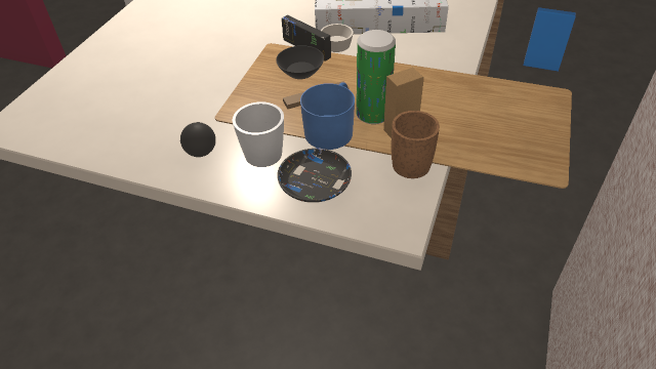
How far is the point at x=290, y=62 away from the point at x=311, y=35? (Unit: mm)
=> 57
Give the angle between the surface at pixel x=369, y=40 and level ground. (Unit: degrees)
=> 1
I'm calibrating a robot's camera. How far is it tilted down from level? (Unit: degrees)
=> 46
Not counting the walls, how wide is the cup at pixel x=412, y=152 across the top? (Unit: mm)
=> 54
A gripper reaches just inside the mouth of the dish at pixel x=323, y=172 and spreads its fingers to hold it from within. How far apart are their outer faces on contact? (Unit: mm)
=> 96
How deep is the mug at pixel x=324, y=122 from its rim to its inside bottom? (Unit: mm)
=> 56
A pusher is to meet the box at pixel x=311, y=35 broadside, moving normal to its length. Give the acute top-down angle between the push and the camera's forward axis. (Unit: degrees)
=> 44
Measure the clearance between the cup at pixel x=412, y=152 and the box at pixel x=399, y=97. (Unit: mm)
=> 25
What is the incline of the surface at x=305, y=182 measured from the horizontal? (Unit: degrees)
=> 0
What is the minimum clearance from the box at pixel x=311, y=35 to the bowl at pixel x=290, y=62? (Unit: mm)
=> 8
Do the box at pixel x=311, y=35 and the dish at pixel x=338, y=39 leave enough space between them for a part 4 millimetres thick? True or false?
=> True.
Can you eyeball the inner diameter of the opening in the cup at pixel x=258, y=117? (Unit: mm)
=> 62
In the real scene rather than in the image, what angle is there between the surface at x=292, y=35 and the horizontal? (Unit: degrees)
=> 90
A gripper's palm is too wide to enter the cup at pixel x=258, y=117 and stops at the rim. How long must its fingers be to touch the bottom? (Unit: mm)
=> 64
